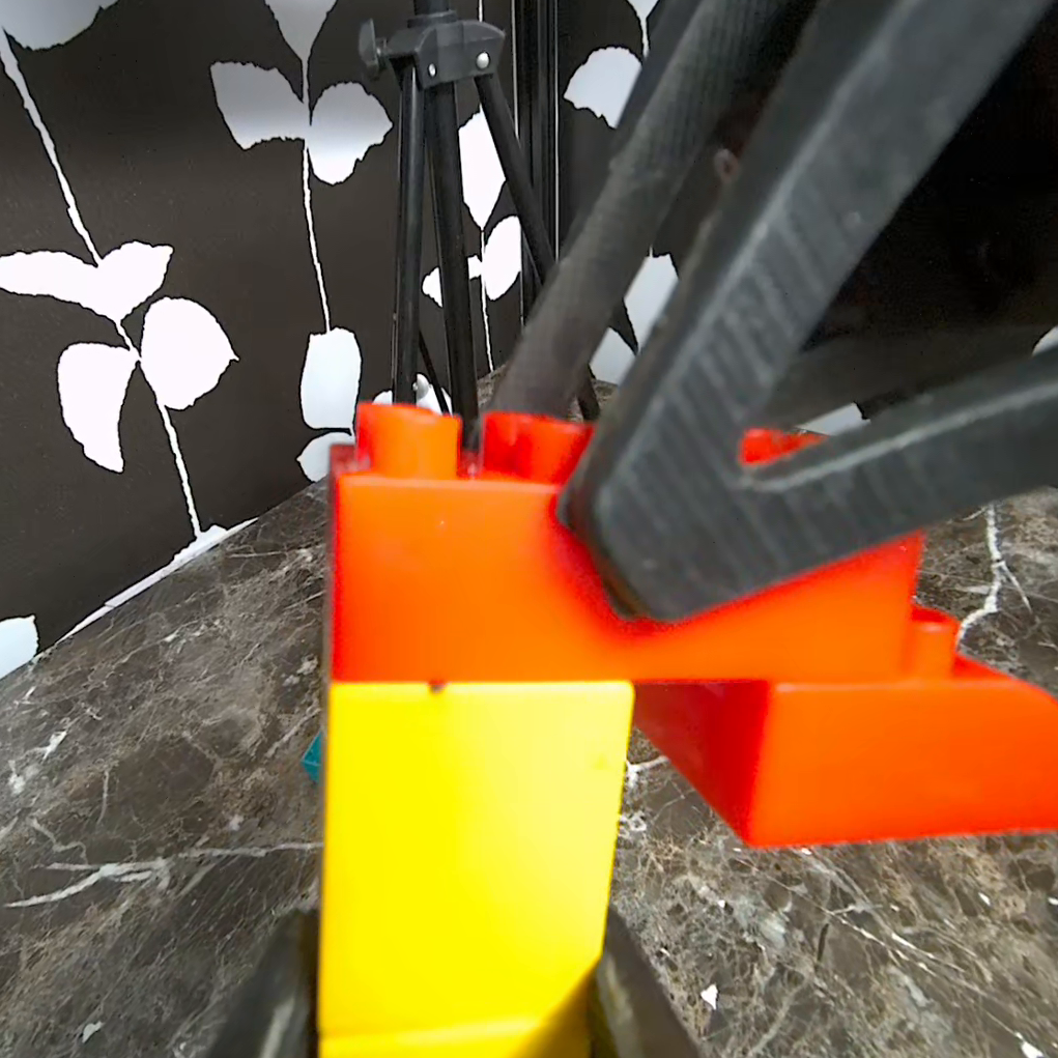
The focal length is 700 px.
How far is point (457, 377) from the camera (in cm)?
46.2
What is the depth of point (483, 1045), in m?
0.076
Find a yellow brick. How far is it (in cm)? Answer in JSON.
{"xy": [476, 776], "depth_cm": 7.1}
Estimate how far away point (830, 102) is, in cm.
5.2
